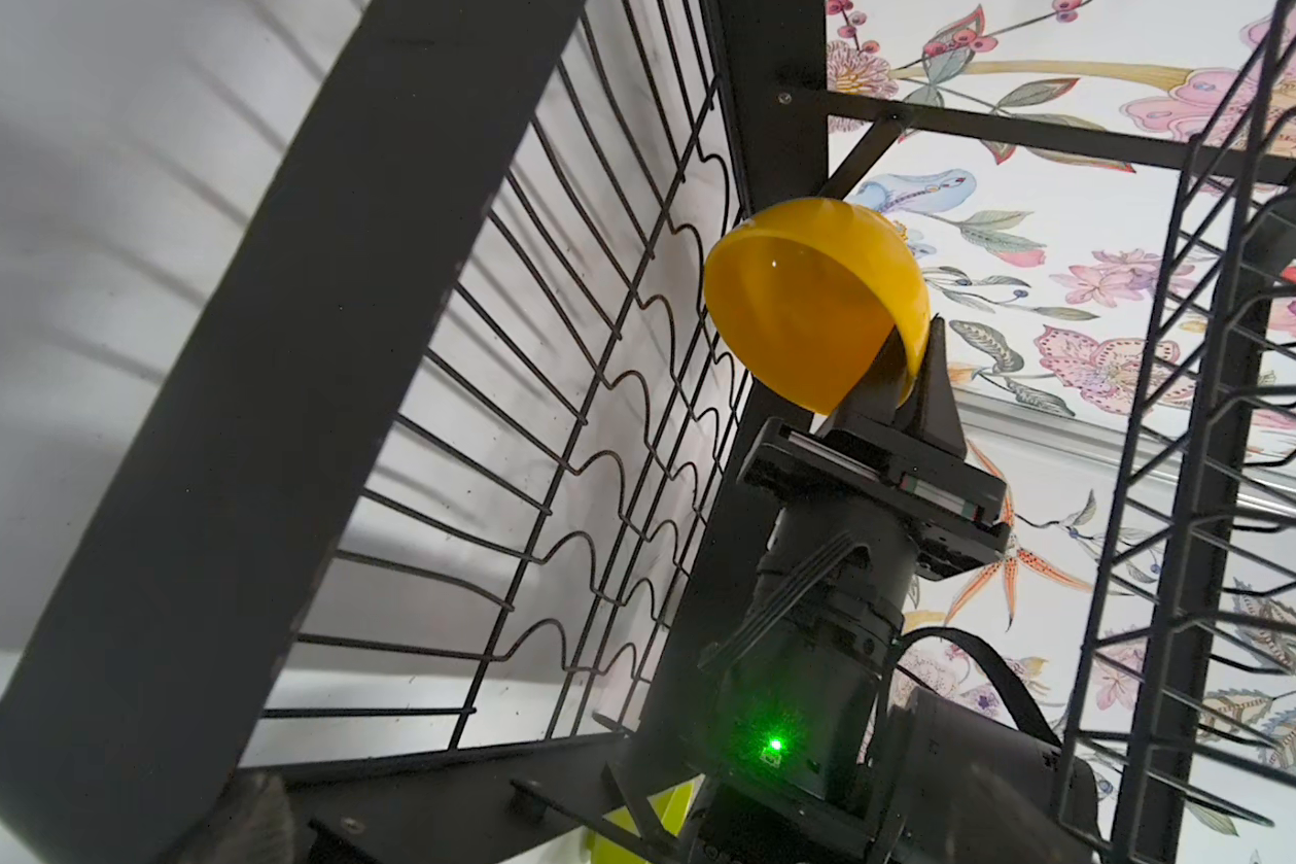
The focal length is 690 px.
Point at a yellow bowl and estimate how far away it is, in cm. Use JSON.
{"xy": [810, 307], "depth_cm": 32.4}
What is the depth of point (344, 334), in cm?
11.0
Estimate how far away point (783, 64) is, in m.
0.277
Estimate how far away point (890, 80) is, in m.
0.449
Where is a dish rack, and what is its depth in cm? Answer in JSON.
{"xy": [242, 467], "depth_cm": 10.7}
